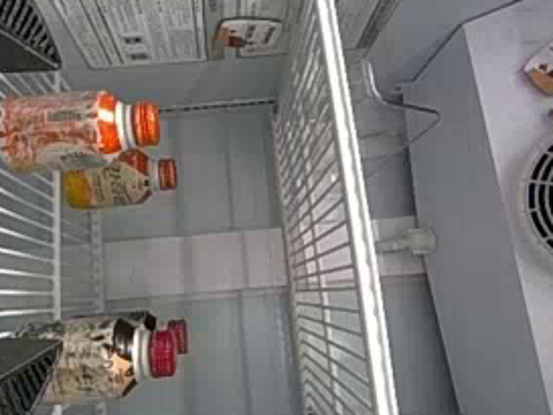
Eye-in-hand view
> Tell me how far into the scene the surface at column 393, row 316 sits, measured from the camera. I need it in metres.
0.652 m from the camera.
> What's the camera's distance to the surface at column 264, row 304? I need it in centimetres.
I'd say 63.4 cm.
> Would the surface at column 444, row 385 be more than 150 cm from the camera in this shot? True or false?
False
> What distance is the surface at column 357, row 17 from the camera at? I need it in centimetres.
Looks like 48.7 cm.
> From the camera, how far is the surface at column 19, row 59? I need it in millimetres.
Estimated at 145 mm.
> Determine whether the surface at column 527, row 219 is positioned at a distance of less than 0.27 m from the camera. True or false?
False
